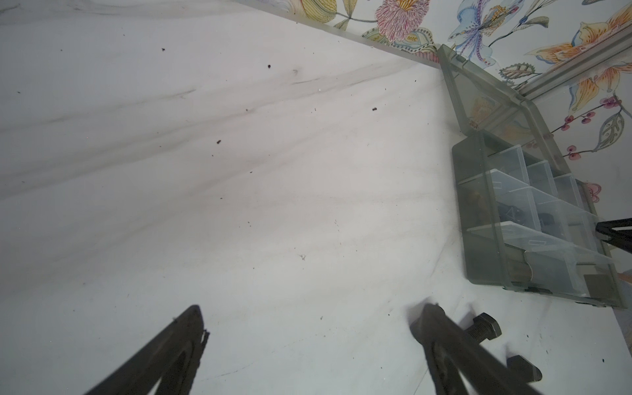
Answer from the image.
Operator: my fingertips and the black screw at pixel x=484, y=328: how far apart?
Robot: The gap is 25.9 centimeters.
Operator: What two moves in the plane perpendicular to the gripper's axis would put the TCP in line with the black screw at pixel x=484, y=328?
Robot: You'd move 19.0 centimeters right and 14.9 centimeters down.
